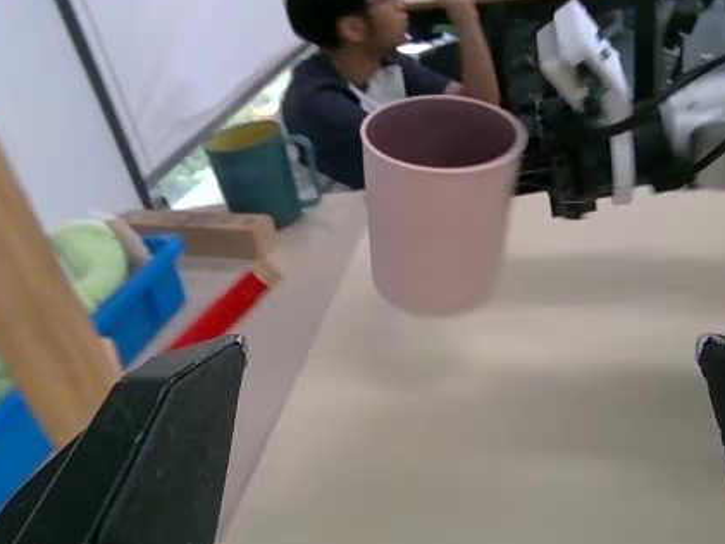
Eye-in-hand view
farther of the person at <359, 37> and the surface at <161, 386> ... person at <359, 37>
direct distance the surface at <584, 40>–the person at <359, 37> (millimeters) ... 966
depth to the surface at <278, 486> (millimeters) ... 401
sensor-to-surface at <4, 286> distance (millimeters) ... 182
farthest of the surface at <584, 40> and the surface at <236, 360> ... surface at <584, 40>
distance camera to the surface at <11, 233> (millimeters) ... 181
